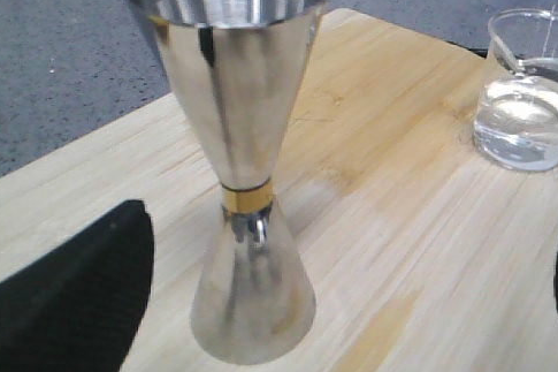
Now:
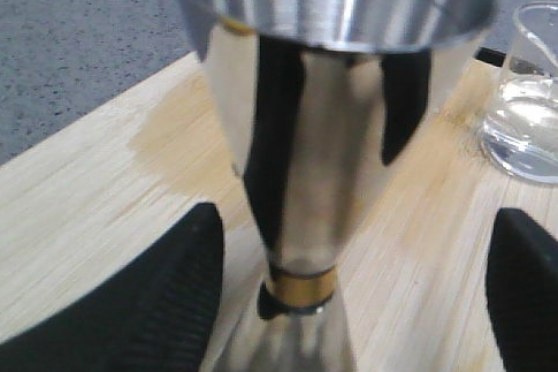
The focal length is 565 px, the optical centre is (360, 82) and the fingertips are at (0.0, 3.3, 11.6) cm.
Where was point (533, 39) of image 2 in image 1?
[498, 41]
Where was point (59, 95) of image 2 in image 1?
[147, 85]
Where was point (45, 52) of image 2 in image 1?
[143, 54]
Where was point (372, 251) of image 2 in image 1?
[351, 210]
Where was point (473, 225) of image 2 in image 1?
[444, 197]
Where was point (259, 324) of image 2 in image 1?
[216, 229]
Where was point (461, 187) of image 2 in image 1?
[445, 167]
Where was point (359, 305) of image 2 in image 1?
[328, 247]
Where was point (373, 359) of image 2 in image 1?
[328, 285]
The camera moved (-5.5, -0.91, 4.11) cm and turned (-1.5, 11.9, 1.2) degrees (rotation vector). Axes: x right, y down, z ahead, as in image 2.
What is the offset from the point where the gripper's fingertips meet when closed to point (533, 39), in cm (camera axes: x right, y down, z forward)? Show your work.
In image 1: (498, 41)
Lens distortion: small
With the camera's turn undone = (498, 41) rotated by (1.5, -11.9, -1.2) degrees = (377, 26)
Disparity in x = 377 - 533 = -156 px
Pixels from centre = 377 - 360 = 17 px
Depth = (focal length × move right - pixels from centre × move ahead) / disparity = (565 × (-5.5) - 17 × 4.11) / (-156) = (-3107.5 - 69.87) / (-156) = -3177.37 / (-156) = 20.4 cm
Right of the camera = (x - centre x) × depth / focal length = (533 - 360) × 20.4 / 565 = 6.2 cm
Down from the camera = (y - centre y) × depth / focal length = (39 - 82) × 20.4 / 565 = -1.6 cm
From the fingertips = (right, down, depth) - fingertips = (6.2, -1.6, 20.4) - (0.0, 3.3, 11.6) = (6.2, -4.9, 8.8) cm
If I closed now, would that point be between the fingertips? no
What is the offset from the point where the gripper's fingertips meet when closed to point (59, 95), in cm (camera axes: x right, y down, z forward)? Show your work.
In image 1: (147, 85)
Lens distortion: small
With the camera's turn undone = (147, 85) rotated by (1.5, -11.9, -1.2) degrees = (-1, 76)
Disparity in x = -1 - 59 = -60 px
Pixels from centre = -1 - 360 = -361 px
Depth = (focal length × move right - pixels from centre × move ahead) / disparity = (565 × (-5.5) - (-361) × 4.11) / (-60) = (-3107.5 - (-1483.71)) / (-60) = -1623.79 / (-60) = 27.1 cm
Right of the camera ≈ -14.2 cm
Down from the camera ≈ 0.6 cm
From the fingertips = (right, down, depth) - fingertips = (-14.2, 0.6, 27.1) - (0.0, 3.3, 11.6) = (-14.2, -2.7, 15.5) cm
If I closed now, would that point be between the fingertips? no
